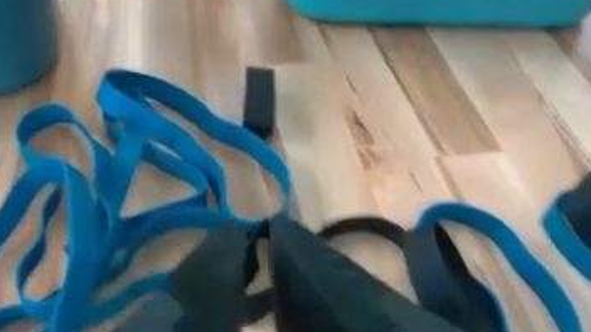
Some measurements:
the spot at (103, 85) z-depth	33 cm
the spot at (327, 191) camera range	32 cm
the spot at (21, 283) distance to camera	24 cm
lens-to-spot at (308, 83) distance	39 cm
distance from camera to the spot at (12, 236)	28 cm
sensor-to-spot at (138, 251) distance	28 cm
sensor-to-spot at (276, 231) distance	10 cm
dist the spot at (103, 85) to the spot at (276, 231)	26 cm
